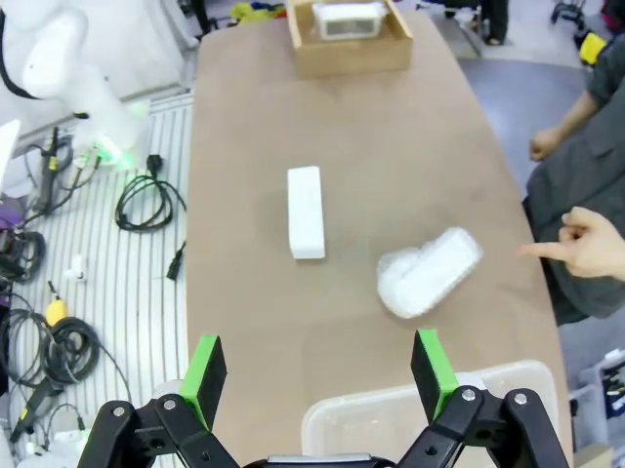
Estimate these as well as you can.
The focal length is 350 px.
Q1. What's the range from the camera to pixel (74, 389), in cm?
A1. 61.4 centimeters

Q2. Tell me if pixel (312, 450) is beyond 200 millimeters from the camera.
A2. Yes

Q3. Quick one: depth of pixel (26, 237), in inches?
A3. 29.0 inches

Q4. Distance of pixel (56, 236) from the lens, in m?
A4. 0.760 meters

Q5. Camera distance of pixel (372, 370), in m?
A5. 0.488 meters

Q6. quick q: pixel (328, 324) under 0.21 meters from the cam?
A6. No

